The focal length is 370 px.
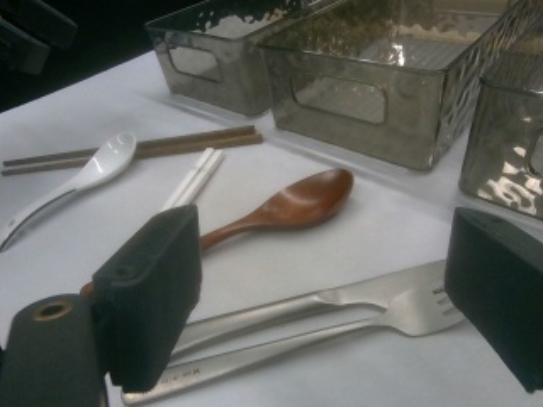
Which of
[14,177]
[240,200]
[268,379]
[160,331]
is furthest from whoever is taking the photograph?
[14,177]

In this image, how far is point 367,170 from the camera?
0.274 meters

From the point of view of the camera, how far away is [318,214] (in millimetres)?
230

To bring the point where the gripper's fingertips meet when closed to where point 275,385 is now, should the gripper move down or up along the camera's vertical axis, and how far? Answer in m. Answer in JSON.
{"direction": "down", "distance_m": 0.077}

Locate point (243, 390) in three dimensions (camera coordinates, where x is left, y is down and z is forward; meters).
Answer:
(0.013, 0.086, 0.170)

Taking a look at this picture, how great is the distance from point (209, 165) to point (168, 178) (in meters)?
0.036

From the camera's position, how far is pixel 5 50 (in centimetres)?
25.7

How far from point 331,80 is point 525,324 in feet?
0.739

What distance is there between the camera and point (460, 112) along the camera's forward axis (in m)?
0.263

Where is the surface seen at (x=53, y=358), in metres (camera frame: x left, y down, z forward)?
(0.031, 0.022, 0.053)

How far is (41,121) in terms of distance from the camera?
1.436 feet

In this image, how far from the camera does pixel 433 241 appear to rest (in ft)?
0.703

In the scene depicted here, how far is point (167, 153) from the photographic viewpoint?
0.339m

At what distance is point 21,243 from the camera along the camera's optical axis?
0.277 meters

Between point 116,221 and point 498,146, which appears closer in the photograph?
point 498,146

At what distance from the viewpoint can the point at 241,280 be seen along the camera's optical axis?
0.218 meters

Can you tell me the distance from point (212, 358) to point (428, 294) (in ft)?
0.372

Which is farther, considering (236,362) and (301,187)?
(301,187)

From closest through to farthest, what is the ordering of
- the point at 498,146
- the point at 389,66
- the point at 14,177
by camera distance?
1. the point at 498,146
2. the point at 389,66
3. the point at 14,177

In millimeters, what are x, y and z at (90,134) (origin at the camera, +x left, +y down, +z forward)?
(188, -72, 392)

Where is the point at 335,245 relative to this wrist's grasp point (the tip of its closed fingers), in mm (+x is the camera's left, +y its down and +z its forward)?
(-25, 19, 113)

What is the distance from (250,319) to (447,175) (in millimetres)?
169

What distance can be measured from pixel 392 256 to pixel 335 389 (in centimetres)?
8.3

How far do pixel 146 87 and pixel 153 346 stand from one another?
0.453m

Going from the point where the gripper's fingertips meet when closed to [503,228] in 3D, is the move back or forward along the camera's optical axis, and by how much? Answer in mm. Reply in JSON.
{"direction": "back", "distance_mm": 30}

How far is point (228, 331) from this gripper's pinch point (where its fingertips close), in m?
0.104
